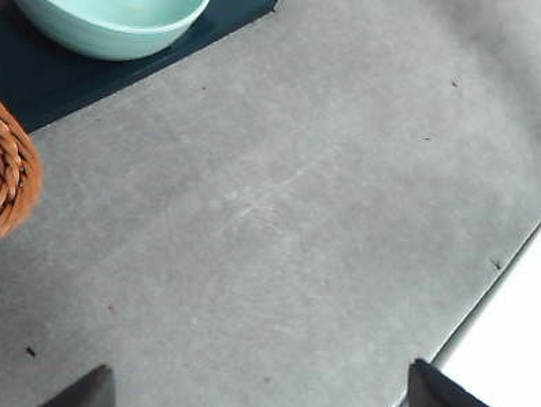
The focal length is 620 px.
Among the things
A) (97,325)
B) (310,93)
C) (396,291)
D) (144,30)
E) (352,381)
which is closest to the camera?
(97,325)

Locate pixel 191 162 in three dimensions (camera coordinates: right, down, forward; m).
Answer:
(-0.048, -0.025, 0.379)

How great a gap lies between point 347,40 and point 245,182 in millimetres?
171

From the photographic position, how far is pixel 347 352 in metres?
0.37

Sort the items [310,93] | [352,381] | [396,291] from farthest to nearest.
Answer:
[310,93] > [396,291] > [352,381]

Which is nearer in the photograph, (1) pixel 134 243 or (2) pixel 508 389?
(1) pixel 134 243

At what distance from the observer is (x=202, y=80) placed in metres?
0.41

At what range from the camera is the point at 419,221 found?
1.439 ft

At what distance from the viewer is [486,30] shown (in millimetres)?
584

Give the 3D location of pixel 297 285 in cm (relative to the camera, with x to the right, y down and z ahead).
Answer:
(1.6, 4.9, 37.2)

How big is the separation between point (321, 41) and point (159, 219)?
0.21 metres

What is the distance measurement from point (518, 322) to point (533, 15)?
34.4 centimetres

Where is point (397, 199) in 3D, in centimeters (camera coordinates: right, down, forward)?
(9.0, -0.3, 43.9)

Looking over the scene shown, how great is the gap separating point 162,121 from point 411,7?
0.28m

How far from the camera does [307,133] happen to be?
431 mm

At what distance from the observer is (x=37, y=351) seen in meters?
0.29

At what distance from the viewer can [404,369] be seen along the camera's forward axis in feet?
1.24

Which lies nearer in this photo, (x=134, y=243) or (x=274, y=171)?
(x=134, y=243)

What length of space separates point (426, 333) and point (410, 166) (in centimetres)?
12.7

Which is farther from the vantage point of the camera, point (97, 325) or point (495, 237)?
point (495, 237)

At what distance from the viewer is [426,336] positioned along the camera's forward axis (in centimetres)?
39.5

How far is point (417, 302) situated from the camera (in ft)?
1.33

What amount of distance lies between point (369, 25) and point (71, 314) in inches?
13.26
